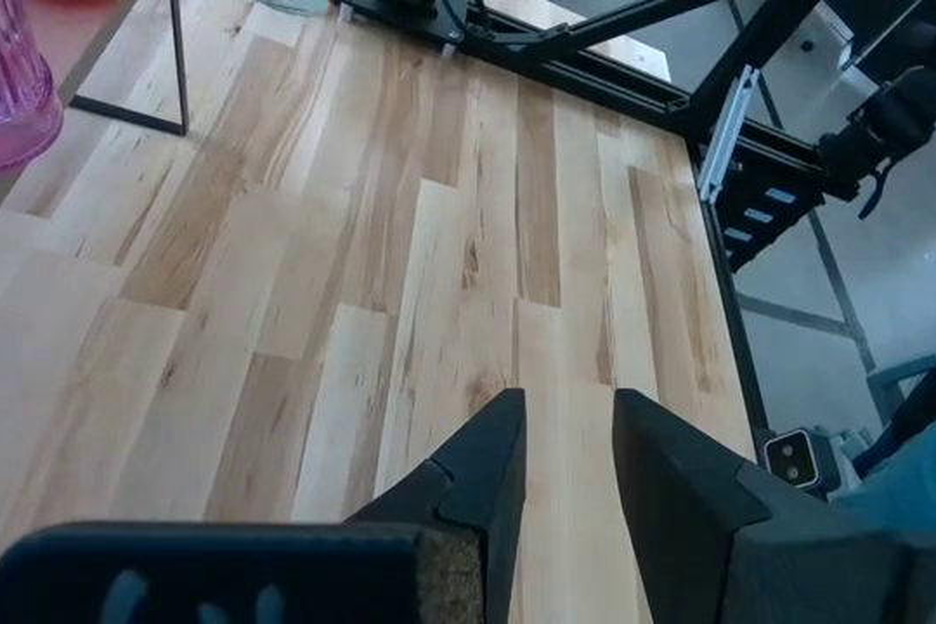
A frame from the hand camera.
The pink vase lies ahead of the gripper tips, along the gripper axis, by 11.6 centimeters.
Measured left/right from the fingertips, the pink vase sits 19.4 centimeters to the left.
